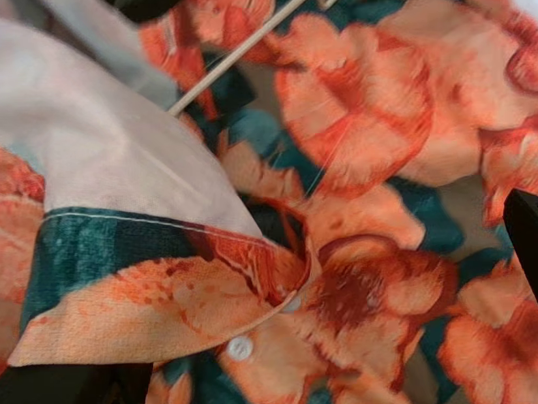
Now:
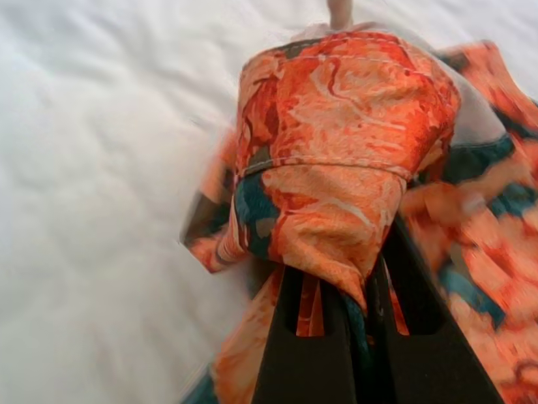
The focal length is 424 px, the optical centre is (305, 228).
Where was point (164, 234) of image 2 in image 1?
out of view
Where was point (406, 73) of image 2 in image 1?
moved
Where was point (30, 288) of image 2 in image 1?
out of view
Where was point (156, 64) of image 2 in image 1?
out of view
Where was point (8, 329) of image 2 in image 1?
out of view
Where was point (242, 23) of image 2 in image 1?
out of view
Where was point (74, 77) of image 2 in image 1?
out of view
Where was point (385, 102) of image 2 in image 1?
moved
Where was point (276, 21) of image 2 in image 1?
out of view
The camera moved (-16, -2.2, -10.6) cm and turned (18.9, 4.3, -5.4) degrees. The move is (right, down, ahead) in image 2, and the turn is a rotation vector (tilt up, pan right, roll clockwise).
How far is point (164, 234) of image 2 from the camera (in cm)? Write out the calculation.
Same point in image 1: out of view, so can't triangulate
Depth by eye ≈ 30.5 cm
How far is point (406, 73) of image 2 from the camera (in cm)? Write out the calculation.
Same point in image 1: it moved, so can't triangulate
Depth by eye ≈ 9.1 cm
